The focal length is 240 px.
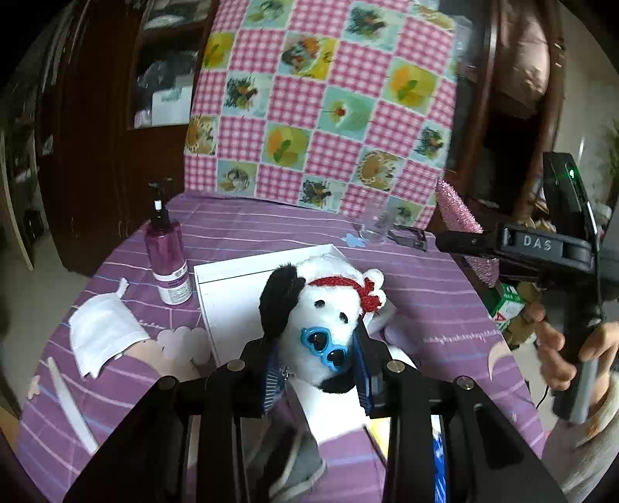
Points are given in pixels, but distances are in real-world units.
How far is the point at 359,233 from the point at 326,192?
0.155 m

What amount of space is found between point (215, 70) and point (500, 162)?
0.878 meters

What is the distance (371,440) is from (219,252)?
0.425 meters

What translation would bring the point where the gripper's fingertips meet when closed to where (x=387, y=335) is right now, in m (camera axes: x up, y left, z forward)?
(-0.087, -0.119, 0.228)

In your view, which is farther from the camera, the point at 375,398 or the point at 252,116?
the point at 252,116

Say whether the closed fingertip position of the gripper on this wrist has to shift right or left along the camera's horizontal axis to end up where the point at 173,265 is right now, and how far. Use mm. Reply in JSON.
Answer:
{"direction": "left", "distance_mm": 195}

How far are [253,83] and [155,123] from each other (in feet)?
1.253

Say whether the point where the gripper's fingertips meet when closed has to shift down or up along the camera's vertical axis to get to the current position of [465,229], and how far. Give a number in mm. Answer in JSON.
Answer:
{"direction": "up", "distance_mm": 60}

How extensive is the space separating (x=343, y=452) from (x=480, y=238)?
256 mm

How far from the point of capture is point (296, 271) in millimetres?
127

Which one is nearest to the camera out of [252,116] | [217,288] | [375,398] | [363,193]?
[375,398]

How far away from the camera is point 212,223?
0.548 metres

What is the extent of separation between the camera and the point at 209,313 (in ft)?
1.098

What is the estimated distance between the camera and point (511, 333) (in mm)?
970

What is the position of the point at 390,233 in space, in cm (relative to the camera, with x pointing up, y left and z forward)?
(7.1, -20.5, 61.6)

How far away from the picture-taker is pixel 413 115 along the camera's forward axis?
1.511ft

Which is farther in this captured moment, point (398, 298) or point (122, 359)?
point (398, 298)

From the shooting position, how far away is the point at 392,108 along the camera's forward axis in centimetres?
45.8

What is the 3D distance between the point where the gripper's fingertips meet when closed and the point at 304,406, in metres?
0.128

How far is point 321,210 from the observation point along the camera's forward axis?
0.697 metres

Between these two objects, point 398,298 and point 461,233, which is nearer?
point 461,233

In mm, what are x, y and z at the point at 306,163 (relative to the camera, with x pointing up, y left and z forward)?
(254, 21, 591)

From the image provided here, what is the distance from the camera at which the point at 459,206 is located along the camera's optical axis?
6.86 inches

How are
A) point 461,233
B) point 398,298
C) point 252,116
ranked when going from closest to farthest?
point 461,233, point 398,298, point 252,116

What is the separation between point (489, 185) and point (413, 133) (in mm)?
357

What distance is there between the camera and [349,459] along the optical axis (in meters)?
0.195

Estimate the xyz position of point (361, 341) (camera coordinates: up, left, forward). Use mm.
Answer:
(-35, -20, 95)
